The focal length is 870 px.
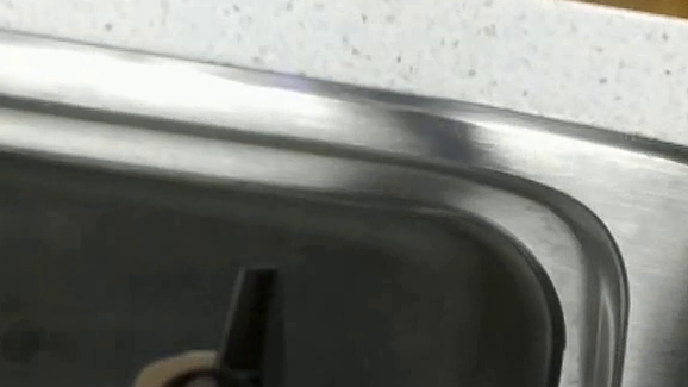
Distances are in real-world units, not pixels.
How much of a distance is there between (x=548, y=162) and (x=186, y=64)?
0.130 metres

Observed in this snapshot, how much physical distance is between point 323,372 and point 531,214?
0.577 ft

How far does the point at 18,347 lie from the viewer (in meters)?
0.445

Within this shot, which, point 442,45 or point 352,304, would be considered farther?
point 352,304

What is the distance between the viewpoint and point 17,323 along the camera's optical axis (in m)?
0.442

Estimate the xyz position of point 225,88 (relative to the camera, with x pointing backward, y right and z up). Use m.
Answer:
(-0.296, -0.040, 0.035)

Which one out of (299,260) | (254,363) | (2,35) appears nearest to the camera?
(254,363)

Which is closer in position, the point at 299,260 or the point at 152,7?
the point at 152,7

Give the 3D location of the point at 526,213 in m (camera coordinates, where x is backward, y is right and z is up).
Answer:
(-0.317, 0.066, -0.007)

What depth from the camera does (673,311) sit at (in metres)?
0.315

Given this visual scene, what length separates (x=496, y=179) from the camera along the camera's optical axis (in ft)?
1.020

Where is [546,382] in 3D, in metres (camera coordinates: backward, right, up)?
(-0.323, 0.075, -0.070)

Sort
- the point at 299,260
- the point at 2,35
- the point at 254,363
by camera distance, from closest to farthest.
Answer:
the point at 254,363, the point at 2,35, the point at 299,260

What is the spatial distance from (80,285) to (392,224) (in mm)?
160

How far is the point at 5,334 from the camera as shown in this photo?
1.454ft

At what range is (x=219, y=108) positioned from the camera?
296mm

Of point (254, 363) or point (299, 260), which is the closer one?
point (254, 363)

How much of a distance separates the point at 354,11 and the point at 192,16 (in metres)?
0.055

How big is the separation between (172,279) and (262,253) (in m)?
0.048

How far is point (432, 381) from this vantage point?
0.445 m

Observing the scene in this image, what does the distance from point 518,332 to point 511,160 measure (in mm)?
88

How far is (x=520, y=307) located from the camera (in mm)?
352

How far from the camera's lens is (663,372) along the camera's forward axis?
0.317 meters
